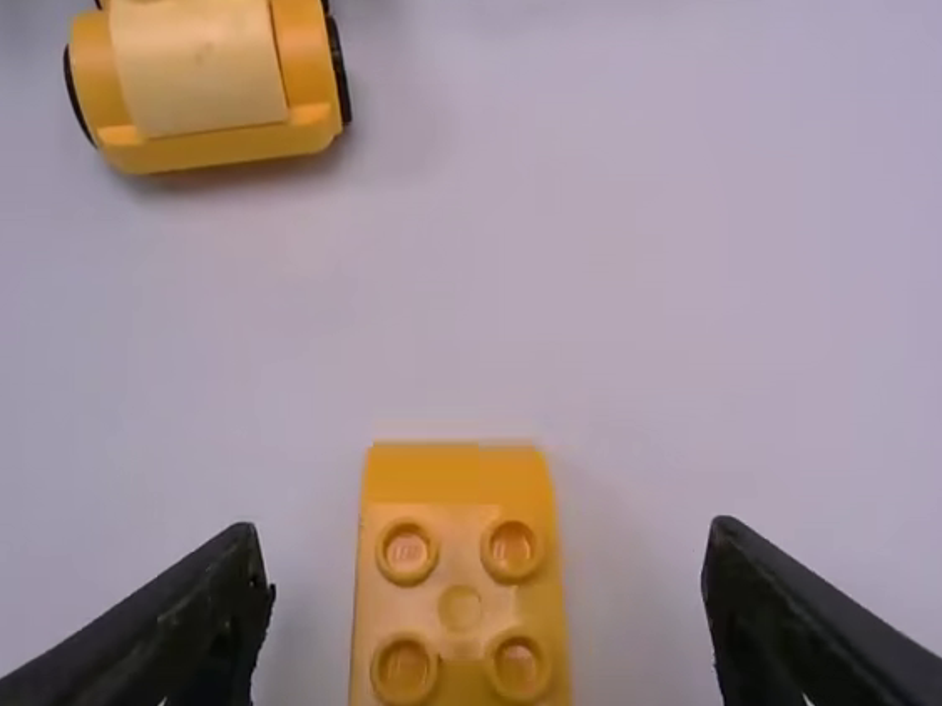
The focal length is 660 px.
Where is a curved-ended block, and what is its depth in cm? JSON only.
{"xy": [459, 581], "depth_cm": 9.6}
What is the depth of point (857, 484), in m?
0.133
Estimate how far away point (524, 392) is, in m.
0.139
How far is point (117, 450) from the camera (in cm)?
12.7
